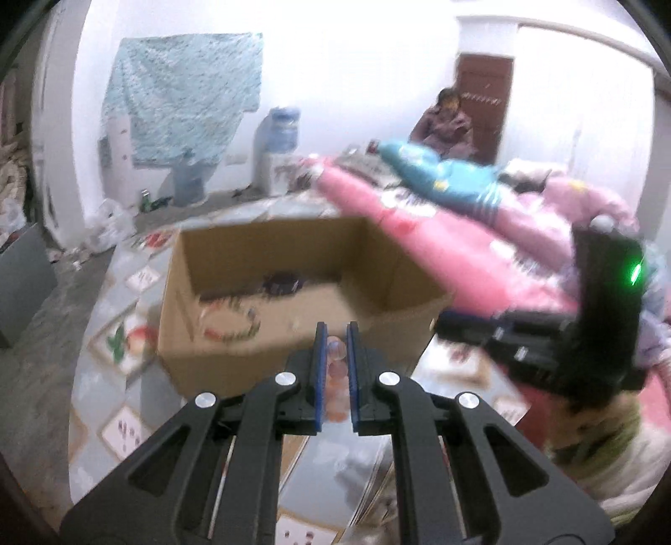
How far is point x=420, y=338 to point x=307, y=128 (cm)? 225 cm
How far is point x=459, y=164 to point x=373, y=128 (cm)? 149 cm
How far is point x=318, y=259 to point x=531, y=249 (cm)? 64 cm
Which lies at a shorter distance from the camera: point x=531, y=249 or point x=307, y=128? point x=531, y=249
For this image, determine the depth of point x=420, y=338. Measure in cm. 29 cm
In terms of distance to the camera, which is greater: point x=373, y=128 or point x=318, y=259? point x=373, y=128
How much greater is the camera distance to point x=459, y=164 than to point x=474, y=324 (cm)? 104 cm
